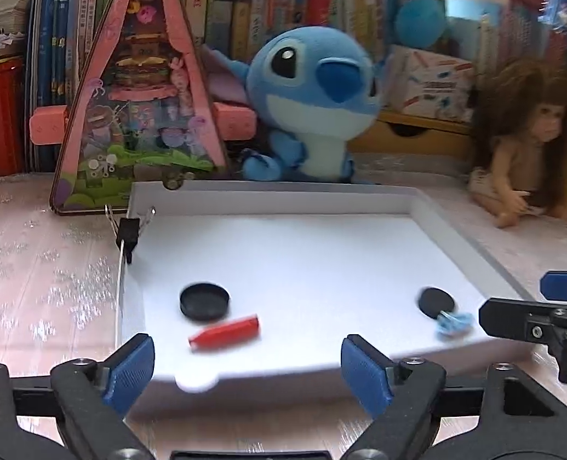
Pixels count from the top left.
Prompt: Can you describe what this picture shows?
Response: A robot gripper faces a shallow white box holding a few small objects, with a blue plush toy, a pink triangular toy, a doll and a row of books behind it.

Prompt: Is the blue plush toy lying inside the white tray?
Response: No, it is sitting behind the white tray.

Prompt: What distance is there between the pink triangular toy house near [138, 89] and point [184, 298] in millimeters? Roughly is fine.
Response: about 201 mm

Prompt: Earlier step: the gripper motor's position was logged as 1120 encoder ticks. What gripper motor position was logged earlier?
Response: 1120 encoder ticks

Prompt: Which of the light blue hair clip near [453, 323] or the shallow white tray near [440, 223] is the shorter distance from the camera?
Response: the light blue hair clip

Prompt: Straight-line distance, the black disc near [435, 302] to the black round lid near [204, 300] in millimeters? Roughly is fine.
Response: about 178 mm

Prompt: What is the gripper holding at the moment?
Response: Nothing that can be seen.

